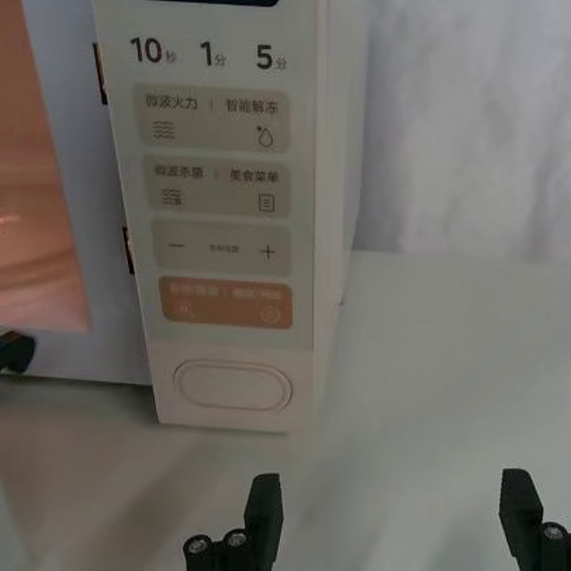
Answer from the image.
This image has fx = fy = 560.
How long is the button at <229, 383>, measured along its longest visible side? 0.057 meters.
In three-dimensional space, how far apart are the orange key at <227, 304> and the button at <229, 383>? 0.044 meters.
